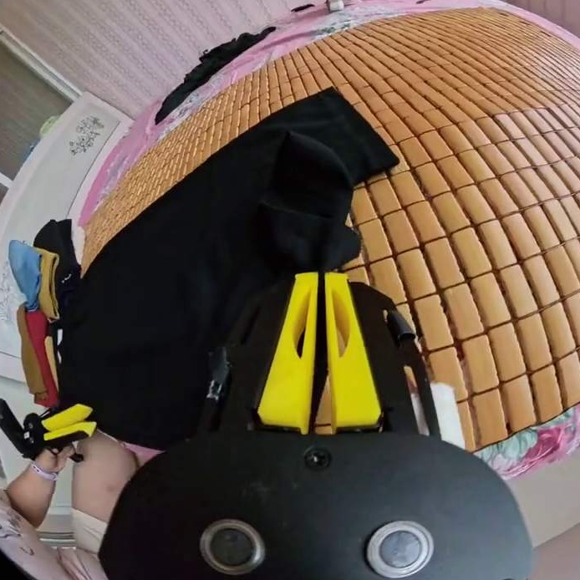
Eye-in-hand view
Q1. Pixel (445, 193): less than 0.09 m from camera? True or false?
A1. false

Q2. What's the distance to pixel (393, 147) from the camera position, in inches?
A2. roughly 7.8 in

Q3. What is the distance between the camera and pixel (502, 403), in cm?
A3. roughly 10.6 cm

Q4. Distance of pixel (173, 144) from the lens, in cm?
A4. roughly 55.7 cm

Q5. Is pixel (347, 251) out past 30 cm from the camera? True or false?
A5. false

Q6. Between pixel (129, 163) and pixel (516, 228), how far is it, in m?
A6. roughly 1.200 m

